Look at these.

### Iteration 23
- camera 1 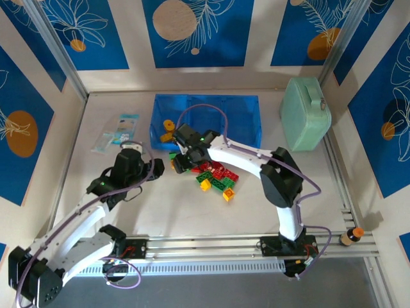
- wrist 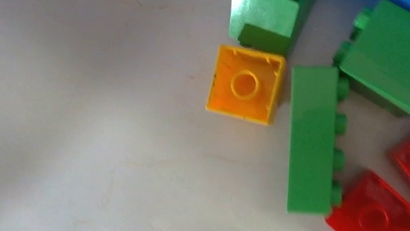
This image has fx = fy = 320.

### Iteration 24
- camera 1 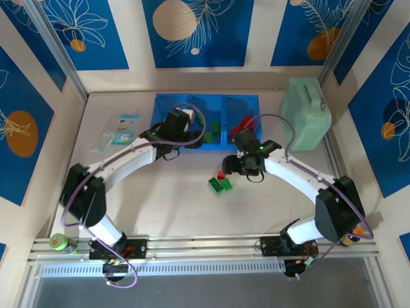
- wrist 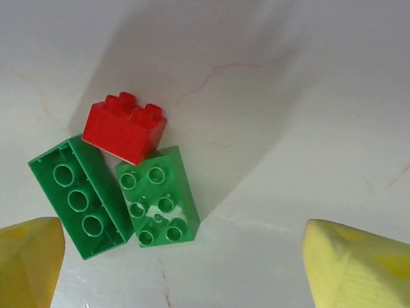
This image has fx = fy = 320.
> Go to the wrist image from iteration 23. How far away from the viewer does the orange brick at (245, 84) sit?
That's 154 mm.
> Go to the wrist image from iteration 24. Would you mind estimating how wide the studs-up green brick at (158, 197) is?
roughly 35 mm
